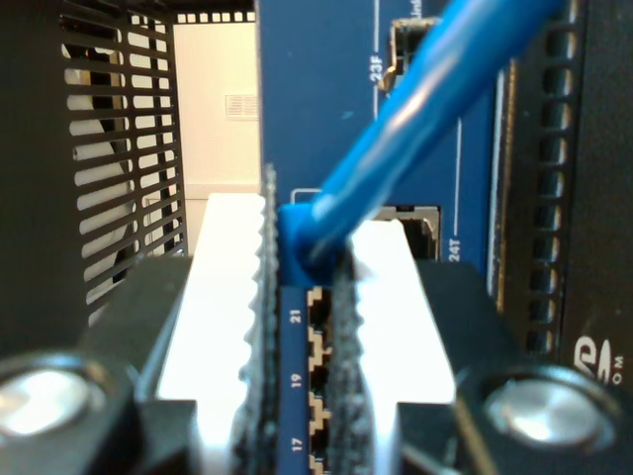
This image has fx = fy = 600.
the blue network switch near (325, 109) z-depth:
12.1 centimeters
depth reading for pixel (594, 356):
11.1 centimeters
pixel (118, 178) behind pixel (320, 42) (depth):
29.9 centimeters
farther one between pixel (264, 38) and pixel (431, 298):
pixel (264, 38)
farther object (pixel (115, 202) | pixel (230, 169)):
pixel (230, 169)
